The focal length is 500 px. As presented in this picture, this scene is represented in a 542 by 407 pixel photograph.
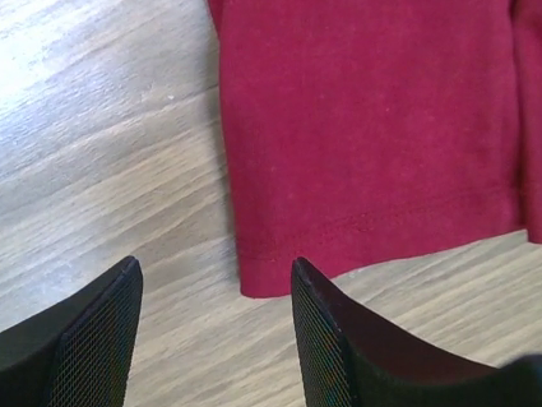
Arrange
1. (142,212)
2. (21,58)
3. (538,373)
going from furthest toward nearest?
1. (142,212)
2. (21,58)
3. (538,373)

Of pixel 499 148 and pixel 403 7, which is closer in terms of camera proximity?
pixel 403 7

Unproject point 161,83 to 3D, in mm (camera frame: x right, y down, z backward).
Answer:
(-41, -45, -185)

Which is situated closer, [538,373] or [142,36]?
[538,373]

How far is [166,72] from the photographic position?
0.606 feet

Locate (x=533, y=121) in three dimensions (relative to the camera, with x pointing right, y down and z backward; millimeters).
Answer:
(108, -34, -212)

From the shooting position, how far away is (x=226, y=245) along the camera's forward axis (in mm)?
208

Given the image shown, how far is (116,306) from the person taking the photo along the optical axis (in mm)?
113

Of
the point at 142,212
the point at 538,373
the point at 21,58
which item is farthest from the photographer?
the point at 142,212

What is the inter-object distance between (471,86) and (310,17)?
71 mm

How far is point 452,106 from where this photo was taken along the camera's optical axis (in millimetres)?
206

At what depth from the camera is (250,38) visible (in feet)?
0.583

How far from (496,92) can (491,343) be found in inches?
4.87

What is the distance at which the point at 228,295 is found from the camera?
8.46 inches

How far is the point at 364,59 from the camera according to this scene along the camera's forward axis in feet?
0.633

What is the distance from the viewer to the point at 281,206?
199 millimetres

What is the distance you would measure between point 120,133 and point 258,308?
95 mm

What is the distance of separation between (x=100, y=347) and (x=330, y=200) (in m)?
0.125

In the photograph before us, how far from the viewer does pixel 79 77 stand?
0.178 m

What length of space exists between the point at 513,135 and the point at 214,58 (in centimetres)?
12.7

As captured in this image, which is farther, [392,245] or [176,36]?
[392,245]

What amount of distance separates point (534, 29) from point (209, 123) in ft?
0.439

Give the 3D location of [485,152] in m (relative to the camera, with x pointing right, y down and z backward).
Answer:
(0.089, -0.021, -0.215)
